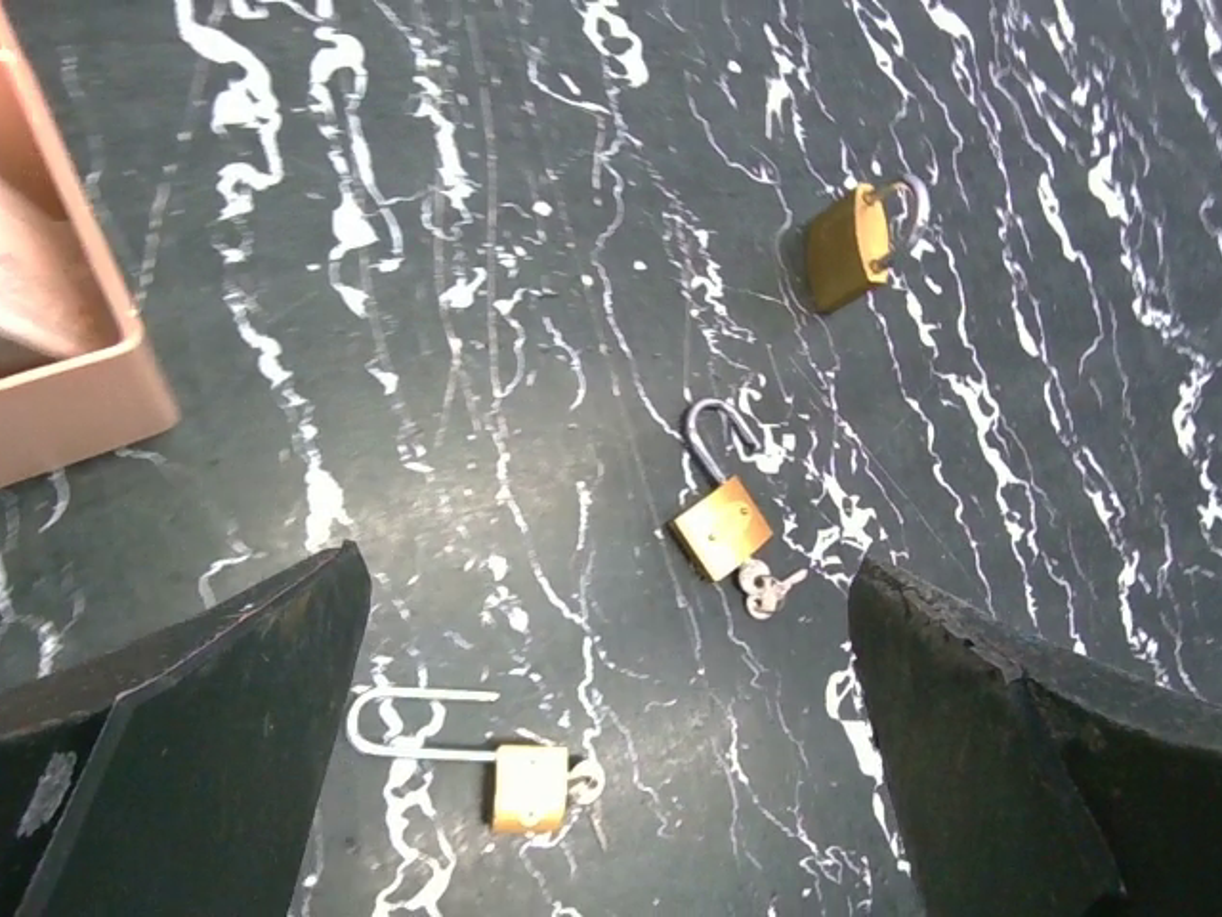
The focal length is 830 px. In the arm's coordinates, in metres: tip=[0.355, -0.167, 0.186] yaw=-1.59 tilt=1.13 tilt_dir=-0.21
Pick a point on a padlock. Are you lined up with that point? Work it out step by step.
Padlock: pixel (720, 530)
Going straight down, the gripper lands at: (433, 606)
Offset right in the image ≈ 0.115 m
Offset up in the image ≈ 0.033 m
Image right, in the arm's axes = (cos(yaw), sin(yaw)) = (cos(-1.59), sin(-1.59)) = (-0.019, -1.000)
Image up, in the arm's axes = (-sin(yaw), cos(yaw)) = (1.000, -0.019)
Move = offset right * image right + offset up * image up = 0.115 * (-0.019, -1.000) + 0.033 * (1.000, -0.019) = (0.031, -0.116) m
Target = tip + move = (0.355, -0.167) + (0.031, -0.116) = (0.386, -0.283) m
Length of the move = sqrt(0.031^2 + (-0.116)^2) = 0.120 m
Lined up (within 0.02 m)? 0.120 >= 0.02, so no
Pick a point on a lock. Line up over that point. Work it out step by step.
Lock: pixel (850, 234)
Going straight down, the gripper lands at: (433, 606)
Offset right in the image ≈ 0.171 m
Offset up in the image ≈ 0.166 m
Image right, in the arm's axes = (cos(yaw), sin(yaw)) = (cos(-1.59), sin(-1.59)) = (-0.019, -1.000)
Image up, in the arm's axes = (-sin(yaw), cos(yaw)) = (1.000, -0.019)
Move = offset right * image right + offset up * image up = 0.171 * (-0.019, -1.000) + 0.166 * (1.000, -0.019) = (0.163, -0.174) m
Target = tip + move = (0.355, -0.167) + (0.163, -0.174) = (0.518, -0.341) m
Length of the move = sqrt(0.163^2 + (-0.174)^2) = 0.238 m
Already lined up (within 0.02 m)? 0.238 >= 0.02, so no
